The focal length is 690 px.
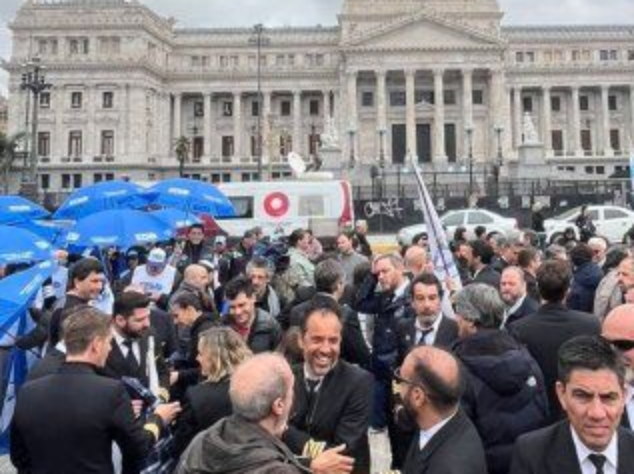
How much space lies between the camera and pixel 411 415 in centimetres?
355

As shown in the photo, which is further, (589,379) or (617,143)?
(617,143)

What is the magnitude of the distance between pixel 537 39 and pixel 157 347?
7120cm

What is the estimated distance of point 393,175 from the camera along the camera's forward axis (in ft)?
177

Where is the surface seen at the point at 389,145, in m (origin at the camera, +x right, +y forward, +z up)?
(7.22, 67.86, 9.15)

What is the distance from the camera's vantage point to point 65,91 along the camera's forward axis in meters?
68.0

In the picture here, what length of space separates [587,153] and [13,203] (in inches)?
2552

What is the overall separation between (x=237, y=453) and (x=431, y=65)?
65.0 metres

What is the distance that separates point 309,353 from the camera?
4.24 metres

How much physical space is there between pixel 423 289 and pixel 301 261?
17.6 feet

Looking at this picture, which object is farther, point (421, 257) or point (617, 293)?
point (421, 257)

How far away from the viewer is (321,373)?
14.0ft

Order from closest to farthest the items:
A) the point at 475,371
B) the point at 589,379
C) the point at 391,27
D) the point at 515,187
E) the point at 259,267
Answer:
the point at 589,379, the point at 475,371, the point at 259,267, the point at 515,187, the point at 391,27

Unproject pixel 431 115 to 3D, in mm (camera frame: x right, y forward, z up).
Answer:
(11523, 68263, 12296)

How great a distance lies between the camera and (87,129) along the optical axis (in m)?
68.2

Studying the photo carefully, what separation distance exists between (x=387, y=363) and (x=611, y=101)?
7258 centimetres

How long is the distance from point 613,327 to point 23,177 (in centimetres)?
5681

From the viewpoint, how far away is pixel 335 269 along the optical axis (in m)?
7.79

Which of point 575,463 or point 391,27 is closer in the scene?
point 575,463

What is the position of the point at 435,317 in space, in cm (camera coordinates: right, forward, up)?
(108, 625, -73)

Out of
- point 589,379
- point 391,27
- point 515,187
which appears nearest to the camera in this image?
point 589,379

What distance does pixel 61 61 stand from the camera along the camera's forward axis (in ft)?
223

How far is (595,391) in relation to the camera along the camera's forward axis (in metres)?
3.00
